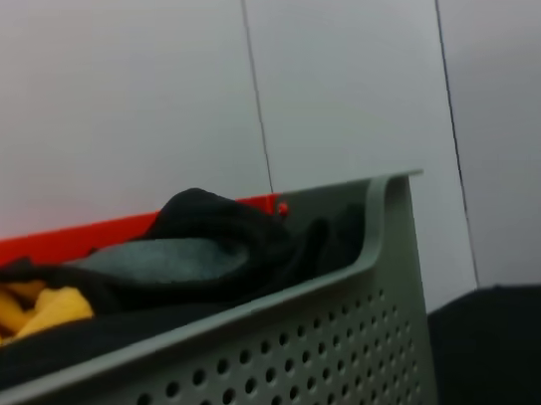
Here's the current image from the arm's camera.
Tell which is farther away: the spot at pixel (x=473, y=255) or the spot at pixel (x=238, y=59).
Answer: spot at pixel (x=473, y=255)
Which of the spot at pixel (x=446, y=189) or the spot at pixel (x=346, y=401) is the shorter distance from the camera?
Answer: spot at pixel (x=346, y=401)
Measured from the camera, is the spot at pixel (x=51, y=192) farther than the spot at pixel (x=321, y=374)?
Answer: Yep.
